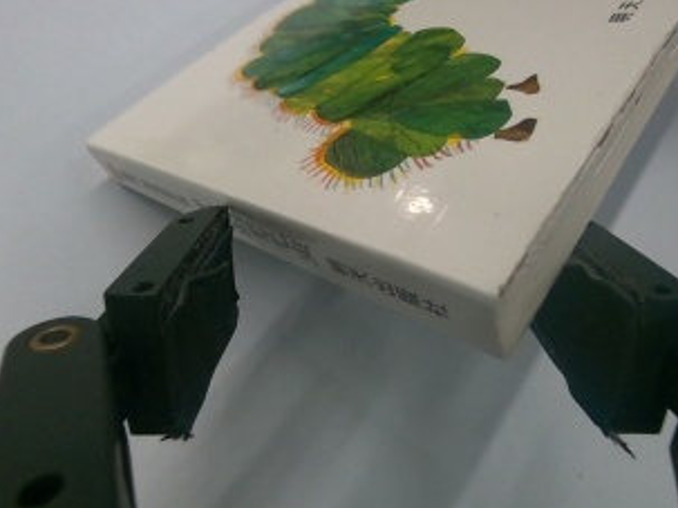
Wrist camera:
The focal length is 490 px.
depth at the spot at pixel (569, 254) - 8.5 cm.
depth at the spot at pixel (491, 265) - 7.5 cm.
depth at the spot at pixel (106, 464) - 5.3 cm.
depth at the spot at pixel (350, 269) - 9.2 cm.
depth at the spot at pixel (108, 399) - 6.1 cm.
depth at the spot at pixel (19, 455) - 5.4 cm.
